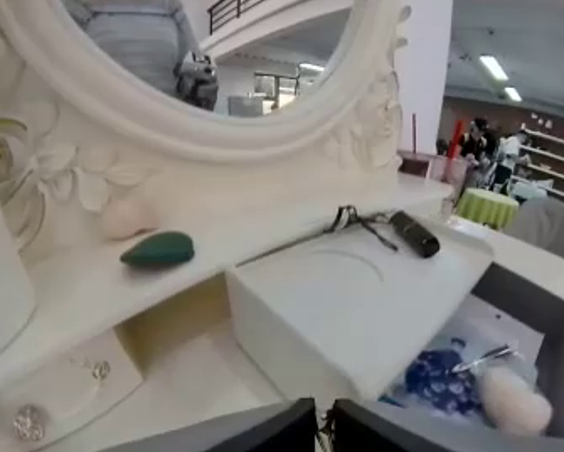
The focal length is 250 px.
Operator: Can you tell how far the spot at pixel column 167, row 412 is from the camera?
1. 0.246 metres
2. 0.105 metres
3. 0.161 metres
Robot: 3. 0.161 metres
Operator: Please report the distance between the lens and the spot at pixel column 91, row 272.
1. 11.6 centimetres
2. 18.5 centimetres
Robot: 2. 18.5 centimetres
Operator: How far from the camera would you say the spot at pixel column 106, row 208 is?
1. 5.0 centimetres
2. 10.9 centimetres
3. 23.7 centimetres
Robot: 3. 23.7 centimetres
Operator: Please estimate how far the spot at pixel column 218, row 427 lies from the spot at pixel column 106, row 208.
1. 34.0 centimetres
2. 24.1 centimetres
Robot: 2. 24.1 centimetres
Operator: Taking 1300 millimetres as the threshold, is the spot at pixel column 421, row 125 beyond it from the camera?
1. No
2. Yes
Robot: 1. No
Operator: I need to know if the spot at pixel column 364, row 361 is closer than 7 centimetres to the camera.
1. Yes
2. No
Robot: 2. No
